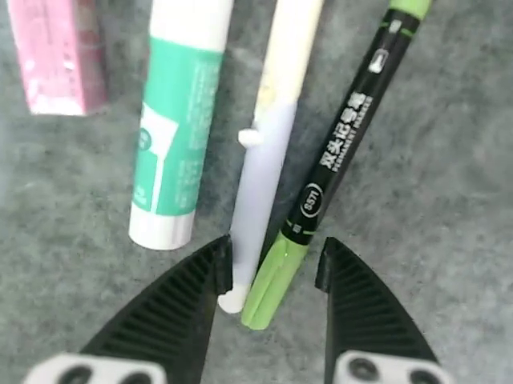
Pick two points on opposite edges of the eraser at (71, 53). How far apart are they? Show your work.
True size: about 2.3 cm
Endpoints: (19, 62), (102, 48)
Apparent size = sqrt((102 - 19)^2 + (62 - 48)^2) = 84 px
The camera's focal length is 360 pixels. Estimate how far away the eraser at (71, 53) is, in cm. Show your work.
Depth = focal length * true size / apparent size = 360 * 2.3 / 84 = 9.9 cm
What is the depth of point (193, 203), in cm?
11.5
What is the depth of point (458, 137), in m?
0.12
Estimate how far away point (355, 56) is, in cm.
11.3
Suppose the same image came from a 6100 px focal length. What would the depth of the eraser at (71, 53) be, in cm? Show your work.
Depth = focal length * true size / apparent size = 6100 * 2.3 / 84 = 167.0 cm
